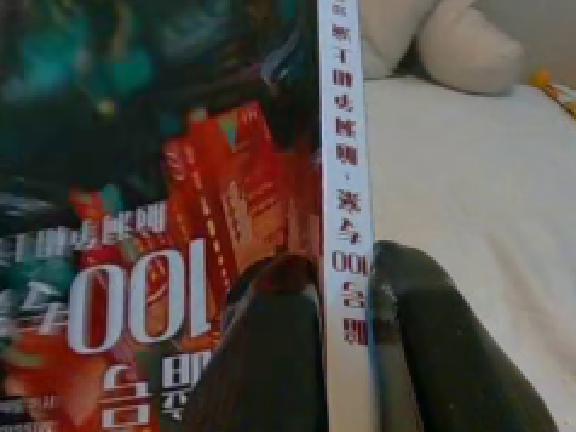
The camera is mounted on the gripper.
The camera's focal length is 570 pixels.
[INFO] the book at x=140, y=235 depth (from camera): 14 cm
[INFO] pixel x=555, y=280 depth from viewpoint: 51 cm
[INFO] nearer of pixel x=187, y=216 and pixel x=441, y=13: Pixel x=187, y=216
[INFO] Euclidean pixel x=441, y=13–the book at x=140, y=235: 103 cm
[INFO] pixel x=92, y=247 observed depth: 15 cm
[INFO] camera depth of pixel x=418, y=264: 9 cm
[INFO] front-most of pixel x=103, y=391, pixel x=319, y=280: Pixel x=319, y=280
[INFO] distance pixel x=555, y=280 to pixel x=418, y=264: 48 cm
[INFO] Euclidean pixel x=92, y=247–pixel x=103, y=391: 4 cm
